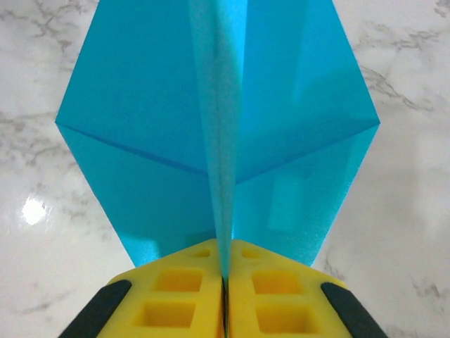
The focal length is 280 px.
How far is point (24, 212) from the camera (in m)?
0.127
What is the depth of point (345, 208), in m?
0.148
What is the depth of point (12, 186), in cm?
12.7
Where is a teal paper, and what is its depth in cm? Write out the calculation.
Pixel: (263, 169)
Endpoints: (65, 138), (372, 138)
Apparent size = 372 - 65 = 307 px
Actual size ≈ 10.1 cm
Depth = focal length * actual size / apparent size = 280 * 10.1 / 307 = 9.2 cm
